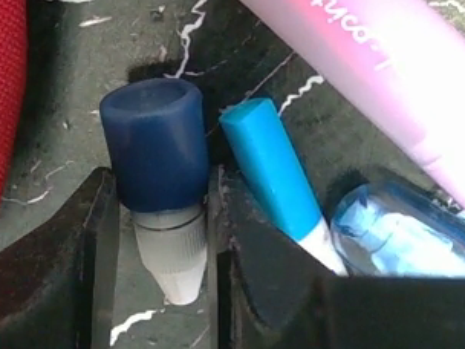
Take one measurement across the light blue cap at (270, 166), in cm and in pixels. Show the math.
True size: about 3.2 cm
Edges: (242, 103), (303, 238)
Size in pixels = sqrt((303 - 242)^2 + (238 - 103)^2) = 148 px
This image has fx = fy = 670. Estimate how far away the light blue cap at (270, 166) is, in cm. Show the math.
Distance = focal length * true size / size in pixels = 670 * 3.2 / 148 = 14.5 cm
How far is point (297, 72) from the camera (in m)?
0.143
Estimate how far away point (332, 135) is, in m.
0.145
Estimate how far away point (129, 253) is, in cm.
16.3
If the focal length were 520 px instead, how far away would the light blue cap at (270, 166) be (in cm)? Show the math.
Distance = focal length * true size / size in pixels = 520 * 3.2 / 148 = 11.2 cm
